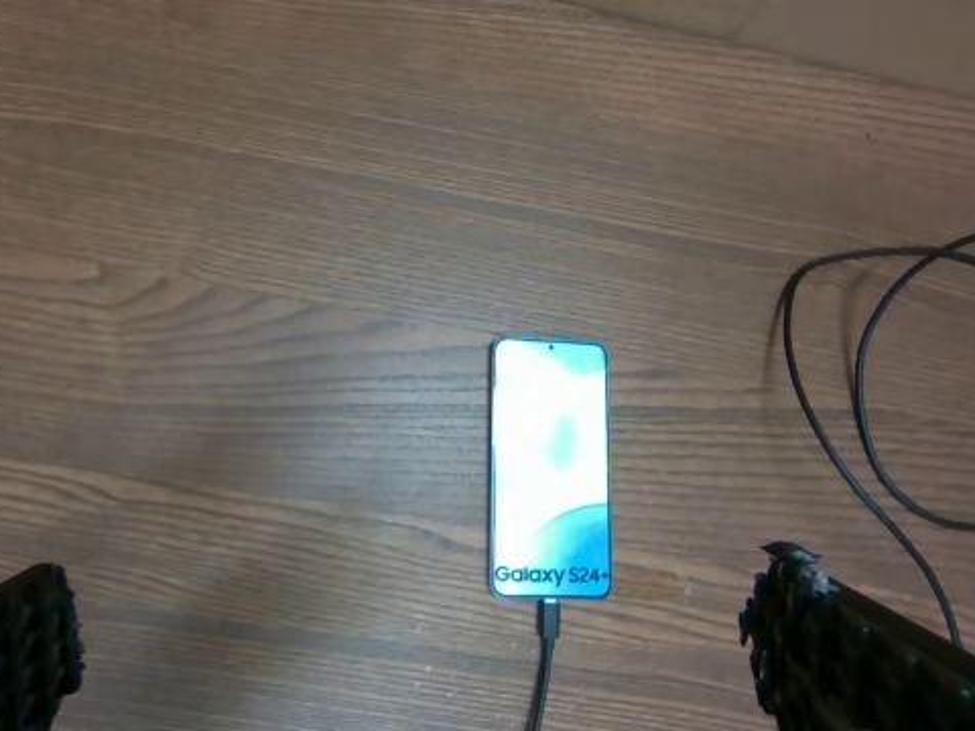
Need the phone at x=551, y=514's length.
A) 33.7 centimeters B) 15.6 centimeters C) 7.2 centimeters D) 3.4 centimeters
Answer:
B
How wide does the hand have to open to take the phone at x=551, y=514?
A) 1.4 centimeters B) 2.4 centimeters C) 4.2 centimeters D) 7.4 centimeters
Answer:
D
